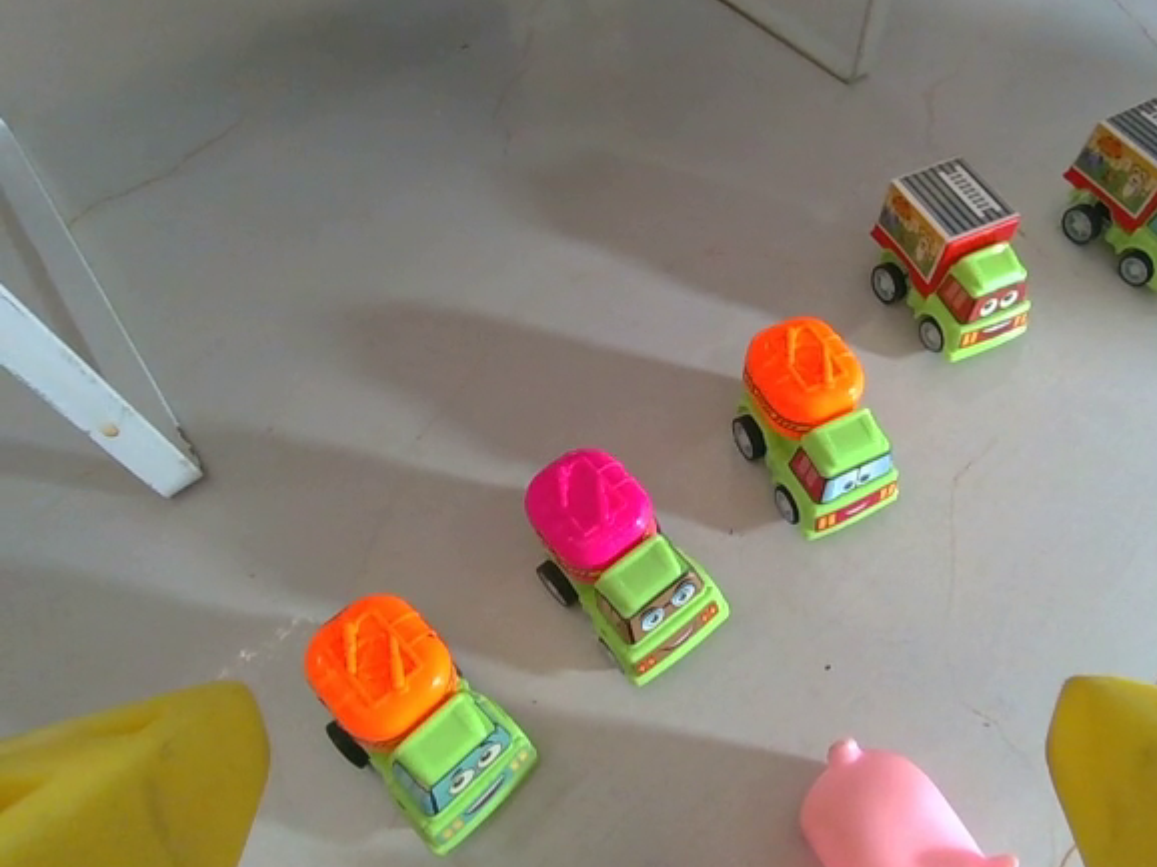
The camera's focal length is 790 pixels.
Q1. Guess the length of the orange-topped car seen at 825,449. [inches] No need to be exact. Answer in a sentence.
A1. Tip to tip, the orange-topped car seen at 825,449 measures about 2 in.

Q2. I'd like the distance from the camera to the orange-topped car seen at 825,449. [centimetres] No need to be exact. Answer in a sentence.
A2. The depth of the orange-topped car seen at 825,449 is 19 cm.

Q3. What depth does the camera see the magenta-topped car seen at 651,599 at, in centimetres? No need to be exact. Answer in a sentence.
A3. From the lens, the magenta-topped car seen at 651,599 is about 17 cm away.

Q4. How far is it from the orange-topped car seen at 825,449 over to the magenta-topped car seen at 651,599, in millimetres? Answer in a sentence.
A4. The actual distance between the orange-topped car seen at 825,449 and the magenta-topped car seen at 651,599 is close to 56 mm.

